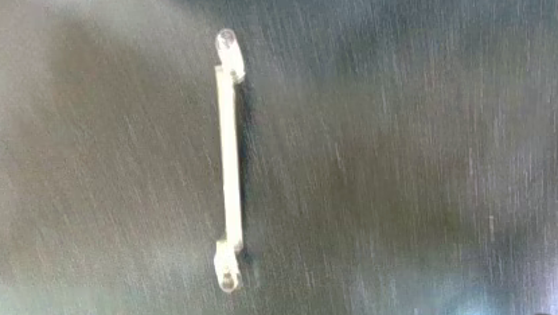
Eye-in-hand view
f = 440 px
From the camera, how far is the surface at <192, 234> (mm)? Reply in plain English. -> Around 365 millimetres.
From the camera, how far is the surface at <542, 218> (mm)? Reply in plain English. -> Around 244 millimetres.
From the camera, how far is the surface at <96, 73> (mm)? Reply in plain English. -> Around 473 millimetres.
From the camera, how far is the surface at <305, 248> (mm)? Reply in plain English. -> Around 313 millimetres.
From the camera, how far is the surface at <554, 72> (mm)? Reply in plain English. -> Around 259 millimetres.
